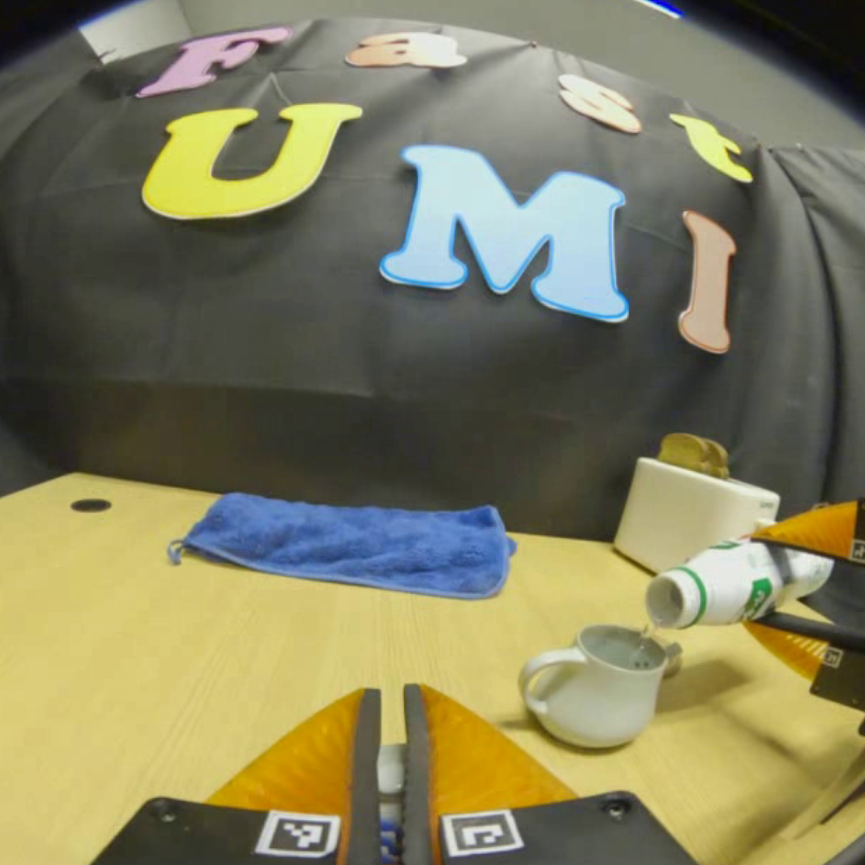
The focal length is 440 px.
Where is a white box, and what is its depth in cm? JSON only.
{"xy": [691, 507], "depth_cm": 50.6}
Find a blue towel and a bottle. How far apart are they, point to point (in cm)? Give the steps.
Blue towel: pixel (435, 554), depth ≈ 48.2 cm
Bottle: pixel (746, 575), depth ≈ 21.5 cm
Offset across the image ≈ 18.3 cm
Depth offset = 48.2 - 21.5 = 26.7 cm
Distance = √(offset across the image² + depth offset²) = √(18.3² + 26.7²) = 32.4 cm
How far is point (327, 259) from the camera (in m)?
0.578
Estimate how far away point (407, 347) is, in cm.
61.6
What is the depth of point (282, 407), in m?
0.635
